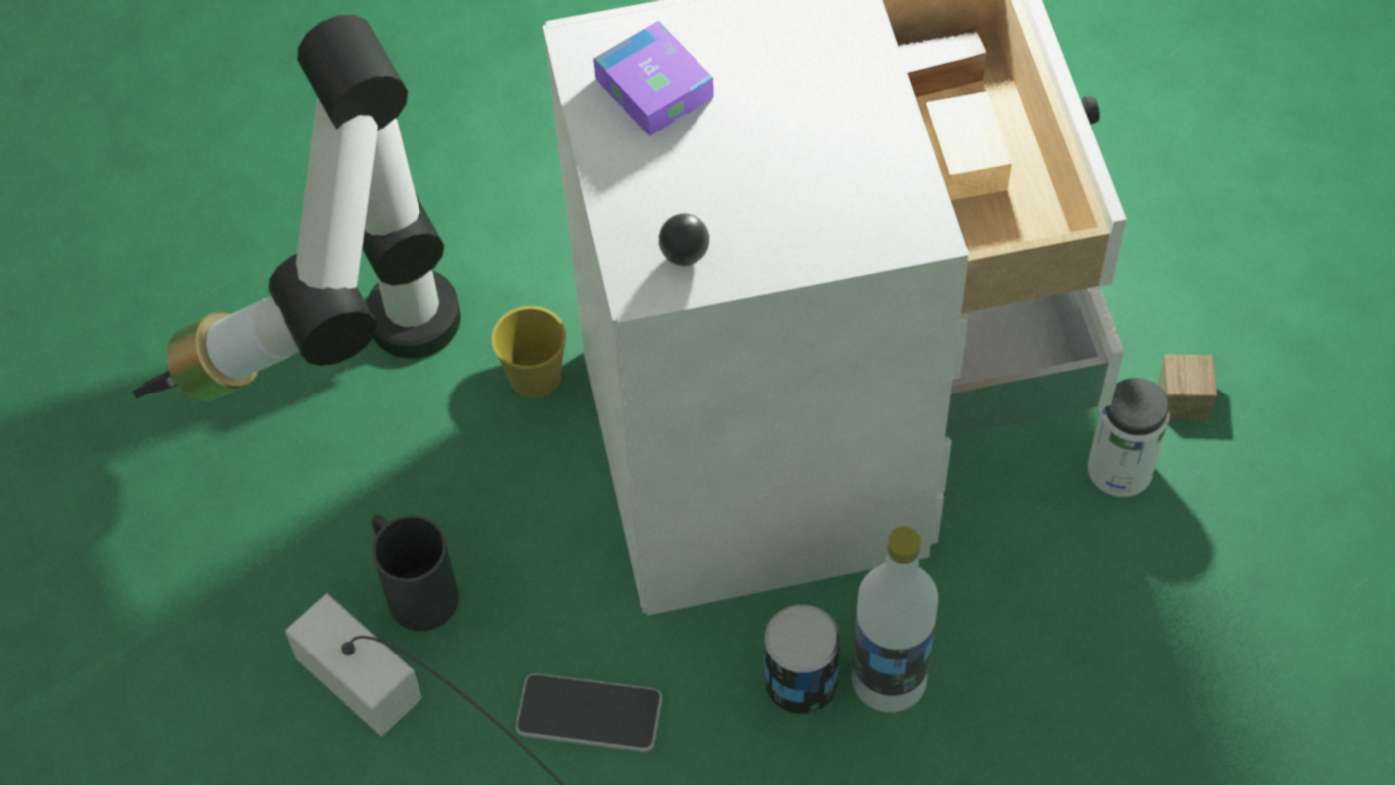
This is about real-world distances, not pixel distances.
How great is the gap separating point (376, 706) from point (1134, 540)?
81.1 centimetres

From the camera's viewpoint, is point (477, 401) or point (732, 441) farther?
point (477, 401)

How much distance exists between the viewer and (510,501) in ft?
8.15

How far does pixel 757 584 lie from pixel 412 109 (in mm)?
767

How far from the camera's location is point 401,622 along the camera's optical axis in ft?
7.88

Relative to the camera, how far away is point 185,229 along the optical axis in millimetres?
2685

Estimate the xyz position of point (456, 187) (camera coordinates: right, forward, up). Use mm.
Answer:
(-282, 2707, 240)

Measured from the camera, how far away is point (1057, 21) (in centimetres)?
281.6

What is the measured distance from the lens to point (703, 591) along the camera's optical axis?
239.2cm

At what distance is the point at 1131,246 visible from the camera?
2.64 meters

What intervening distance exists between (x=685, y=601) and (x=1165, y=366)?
58.2 cm

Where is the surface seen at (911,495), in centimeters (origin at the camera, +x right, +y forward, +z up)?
(21.4, 231.1, -10.3)

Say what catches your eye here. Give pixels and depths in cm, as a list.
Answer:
- block (969, 145): 210.6 cm
- cube (1189, 386): 247.9 cm

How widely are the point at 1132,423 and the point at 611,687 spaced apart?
59.6 cm

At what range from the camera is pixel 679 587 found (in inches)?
93.39

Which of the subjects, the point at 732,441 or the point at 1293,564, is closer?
the point at 732,441

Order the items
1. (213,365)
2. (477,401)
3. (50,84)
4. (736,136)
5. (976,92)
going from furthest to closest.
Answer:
(50,84)
(477,401)
(213,365)
(976,92)
(736,136)

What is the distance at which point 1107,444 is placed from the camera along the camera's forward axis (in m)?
2.39
